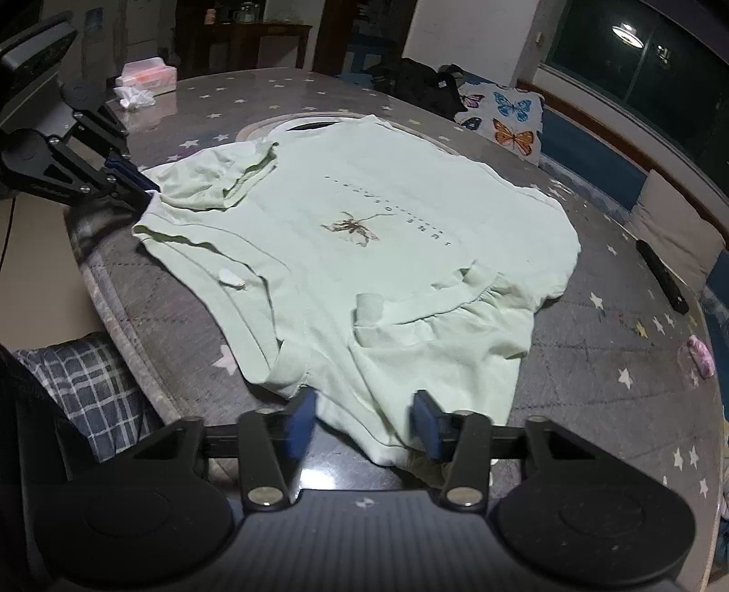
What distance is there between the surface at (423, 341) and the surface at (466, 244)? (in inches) About 5.1 inches
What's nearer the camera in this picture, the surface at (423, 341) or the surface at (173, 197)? The surface at (423, 341)
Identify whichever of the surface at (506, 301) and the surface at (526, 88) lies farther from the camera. The surface at (526, 88)
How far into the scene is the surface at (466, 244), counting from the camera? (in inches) About 10.9 inches
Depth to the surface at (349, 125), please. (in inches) About 18.0 inches
